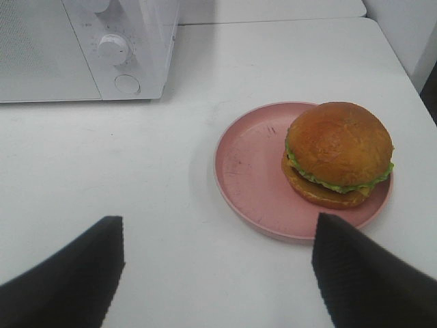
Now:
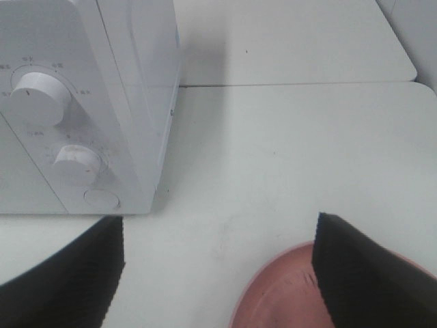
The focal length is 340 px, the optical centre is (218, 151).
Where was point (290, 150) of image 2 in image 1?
[264, 63]
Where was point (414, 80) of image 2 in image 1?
[364, 16]
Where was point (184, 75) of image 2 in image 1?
[183, 15]
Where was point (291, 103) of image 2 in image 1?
[267, 33]
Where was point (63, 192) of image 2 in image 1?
[100, 78]
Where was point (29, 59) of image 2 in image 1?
out of view
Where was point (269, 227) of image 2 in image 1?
[246, 107]
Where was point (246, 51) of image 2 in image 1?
out of view
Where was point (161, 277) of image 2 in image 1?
[171, 135]
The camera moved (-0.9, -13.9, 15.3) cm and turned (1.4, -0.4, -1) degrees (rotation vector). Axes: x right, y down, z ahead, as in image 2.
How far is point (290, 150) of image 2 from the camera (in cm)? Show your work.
Same point in image 1: (264, 63)
Lens distortion: small
Without the rotation = (264, 63) rotated by (-1.4, 0.4, 1) degrees = (268, 73)
Disparity in y = 73 - 150 = -77 px
Pixels from centre = 73 - 151 = -78 px
Depth = (focal length · move down - pixels from centre · move ahead) / disparity = (340 · (-13.9) - (-78) · 15.3) / (-77) = (-4726 - (-1193.4)) / (-77) = -3532.6 / (-77) = 45.9 cm
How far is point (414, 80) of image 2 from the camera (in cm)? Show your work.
Same point in image 1: (364, 16)
Lens distortion: small
Without the rotation = (364, 16) rotated by (-1.4, 0.4, 1) degrees = (368, 28)
Disparity in y = 28 - 80 = -52 px
Pixels from centre = 28 - 151 = -123 px
Depth = (focal length · move down - pixels from centre · move ahead) / disparity = (340 · (-13.9) - (-123) · 15.3) / (-52) = (-4726 - (-1881.9)) / (-52) = -2844.1 / (-52) = 54.7 cm
